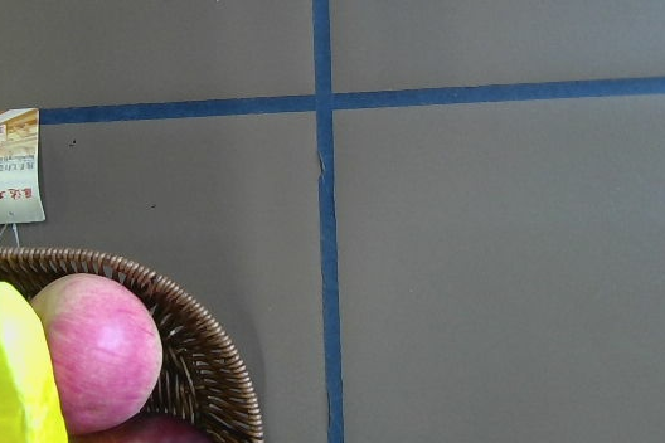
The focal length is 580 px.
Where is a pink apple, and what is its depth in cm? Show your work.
Pixel: (103, 339)
Edges: (82, 273), (124, 421)
Apparent span = sqrt((124 - 82)**2 + (421 - 273)**2) = 154 px
Real span ~ 8.1 cm
Depth = focal length * real span / apparent span = 580 * 8.1 / 154 = 30.5 cm
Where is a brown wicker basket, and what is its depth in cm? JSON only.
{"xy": [204, 386], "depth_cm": 36.0}
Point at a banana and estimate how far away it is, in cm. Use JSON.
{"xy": [17, 427], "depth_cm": 25.5}
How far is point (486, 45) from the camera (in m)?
0.349
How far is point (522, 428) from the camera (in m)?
0.361
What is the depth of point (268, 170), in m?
0.361
